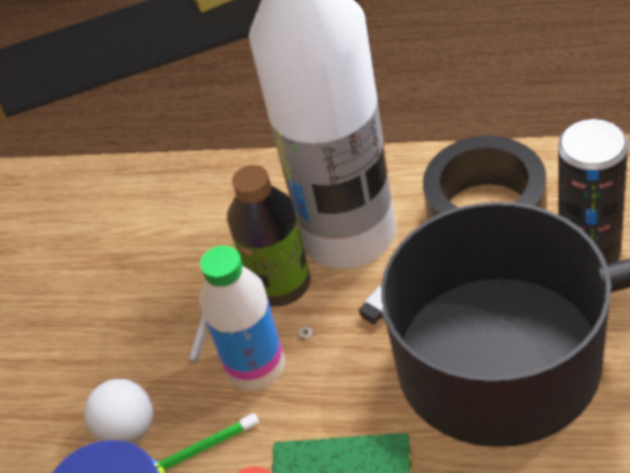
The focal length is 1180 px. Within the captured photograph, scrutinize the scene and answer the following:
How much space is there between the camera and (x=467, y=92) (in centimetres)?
215.0

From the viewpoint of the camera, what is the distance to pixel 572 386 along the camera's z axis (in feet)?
2.835

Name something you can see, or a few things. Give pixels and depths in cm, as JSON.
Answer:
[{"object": "pot", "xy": [528, 312], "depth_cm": 97.4}]

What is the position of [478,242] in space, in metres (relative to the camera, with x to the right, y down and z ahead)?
(0.134, 0.005, 0.968)

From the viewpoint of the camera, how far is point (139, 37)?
238.8cm

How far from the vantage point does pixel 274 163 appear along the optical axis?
114.1cm

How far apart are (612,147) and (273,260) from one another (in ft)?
0.935

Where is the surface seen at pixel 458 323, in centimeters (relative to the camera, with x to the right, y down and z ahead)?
(11.9, 7.2, 97.7)

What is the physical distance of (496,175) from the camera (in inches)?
42.03

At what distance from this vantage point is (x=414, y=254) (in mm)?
942

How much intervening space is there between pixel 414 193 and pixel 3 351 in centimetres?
39.5

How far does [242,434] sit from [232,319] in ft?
0.344

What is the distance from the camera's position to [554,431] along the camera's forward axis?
2.943ft

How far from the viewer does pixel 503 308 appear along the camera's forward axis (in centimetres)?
98.1
